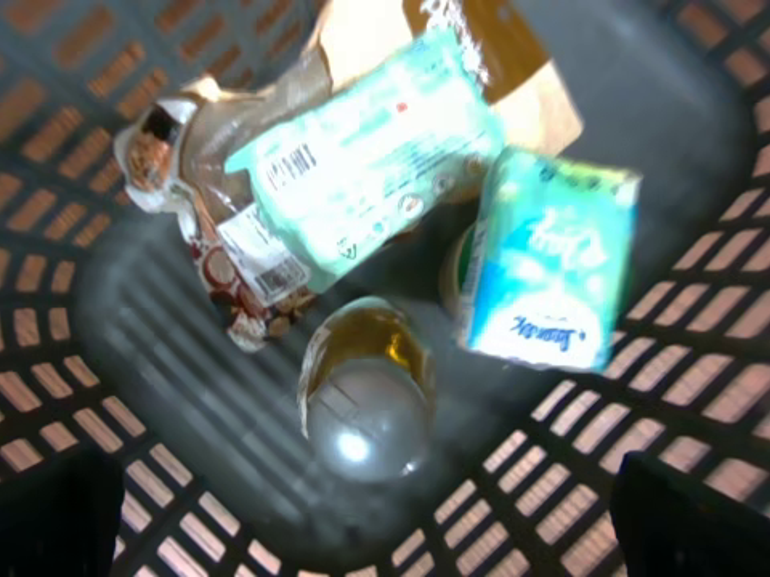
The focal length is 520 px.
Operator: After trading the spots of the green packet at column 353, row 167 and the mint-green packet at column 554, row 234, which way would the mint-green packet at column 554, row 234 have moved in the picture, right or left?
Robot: Left.
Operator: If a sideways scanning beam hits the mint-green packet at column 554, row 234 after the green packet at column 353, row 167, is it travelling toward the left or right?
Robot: Right.
